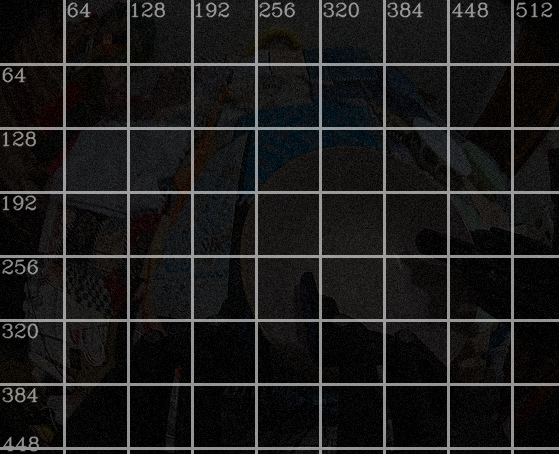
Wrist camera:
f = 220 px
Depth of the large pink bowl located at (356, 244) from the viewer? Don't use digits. Six inches.
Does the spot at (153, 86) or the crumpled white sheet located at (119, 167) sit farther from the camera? The spot at (153, 86).
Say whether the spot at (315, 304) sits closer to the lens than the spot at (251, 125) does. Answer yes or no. Yes.
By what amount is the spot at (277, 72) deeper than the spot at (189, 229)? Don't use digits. Fourteen inches.
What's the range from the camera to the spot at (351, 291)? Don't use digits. Six inches.
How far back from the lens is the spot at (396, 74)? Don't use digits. Twenty-four inches.
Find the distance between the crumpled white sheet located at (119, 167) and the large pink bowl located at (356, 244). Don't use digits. Twenty-two inches.
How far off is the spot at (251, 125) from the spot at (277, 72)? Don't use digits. Eighteen inches.
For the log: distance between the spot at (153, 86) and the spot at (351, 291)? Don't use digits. Thirty-seven inches.
